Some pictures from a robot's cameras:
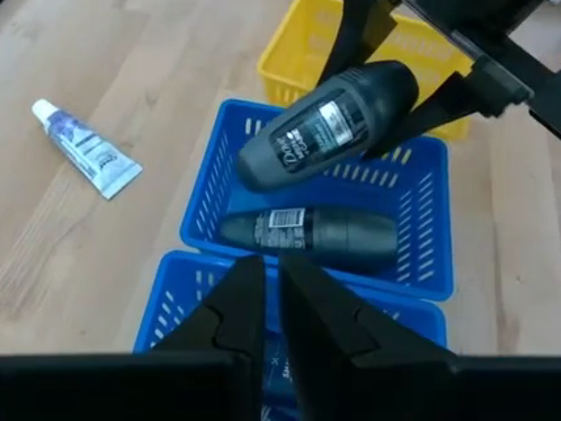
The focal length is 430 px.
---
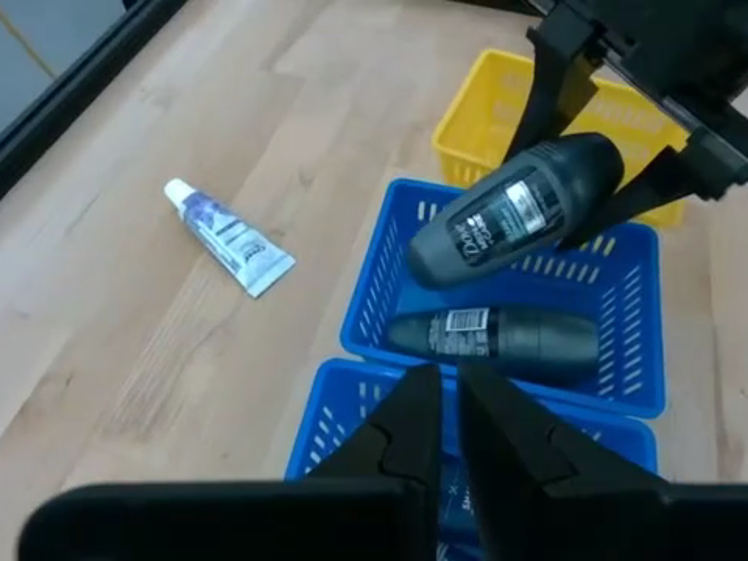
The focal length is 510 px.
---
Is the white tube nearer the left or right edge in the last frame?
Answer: Left
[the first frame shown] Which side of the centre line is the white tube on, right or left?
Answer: Left
